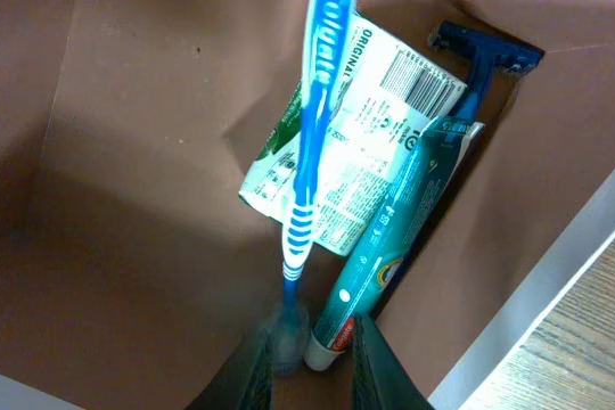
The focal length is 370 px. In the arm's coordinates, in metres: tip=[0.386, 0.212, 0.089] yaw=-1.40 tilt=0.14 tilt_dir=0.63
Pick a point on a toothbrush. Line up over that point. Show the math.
Toothbrush: pixel (318, 106)
Where the gripper would land: (308, 244)
Gap right in the image ≈ 0.003 m
Gap up in the image ≈ 0.055 m
Image right, in the arm's axes = (cos(yaw), sin(yaw)) = (cos(-1.40), sin(-1.40)) = (0.170, -0.985)
Image up, in the arm's axes = (-sin(yaw), cos(yaw)) = (0.985, 0.170)
Move = gap right × image right + gap up × image up = 0.003 × (0.170, -0.985) + 0.055 × (0.985, 0.170) = (0.055, 0.006) m
Goal = tip + move = (0.386, 0.212) + (0.055, 0.006) = (0.441, 0.218) m
Length of the move = √(0.055² + 0.006²) = 0.055 m
Lined up to begin with (within 0.02 m)? 0.055 ≥ 0.02, so no
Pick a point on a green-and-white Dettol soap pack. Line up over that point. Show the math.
Green-and-white Dettol soap pack: pixel (399, 90)
Where the gripper would land: (308, 244)
Gap right in the image ≈ 0.033 m
Gap up in the image ≈ 0.060 m
Image right, in the arm's axes = (cos(yaw), sin(yaw)) = (cos(-1.40), sin(-1.40)) = (0.170, -0.985)
Image up, in the arm's axes = (-sin(yaw), cos(yaw)) = (0.985, 0.170)
Move = gap right × image right + gap up × image up = 0.033 × (0.170, -0.985) + 0.060 × (0.985, 0.170) = (0.065, -0.022) m
Goal = tip + move = (0.386, 0.212) + (0.065, -0.022) = (0.451, 0.190) m
Length of the move = √(0.065² + (-0.022)²) = 0.069 m
Lined up to begin with (within 0.02 m)? 0.069 ≥ 0.02, so no
